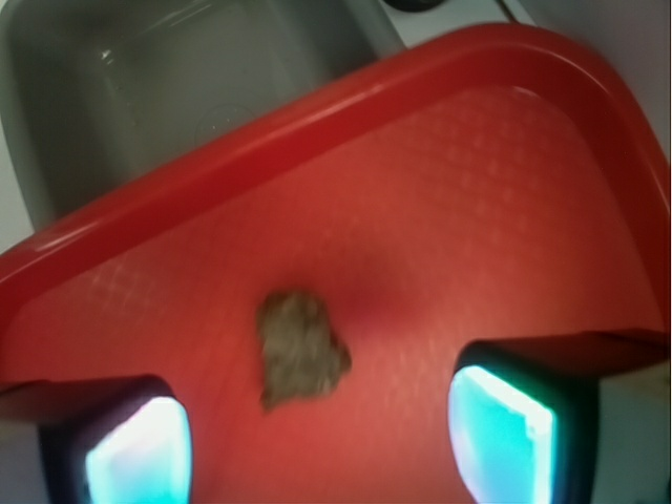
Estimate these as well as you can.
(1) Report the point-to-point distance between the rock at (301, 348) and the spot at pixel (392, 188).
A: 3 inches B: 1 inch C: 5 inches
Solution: A
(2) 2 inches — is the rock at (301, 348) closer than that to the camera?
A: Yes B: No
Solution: B
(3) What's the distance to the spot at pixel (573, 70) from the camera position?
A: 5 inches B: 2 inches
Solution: A
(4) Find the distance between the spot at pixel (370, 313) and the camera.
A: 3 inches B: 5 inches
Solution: B
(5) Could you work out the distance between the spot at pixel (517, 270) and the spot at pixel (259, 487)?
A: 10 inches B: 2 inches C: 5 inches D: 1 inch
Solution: C
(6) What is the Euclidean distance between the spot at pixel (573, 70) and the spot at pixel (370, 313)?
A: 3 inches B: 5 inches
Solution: B
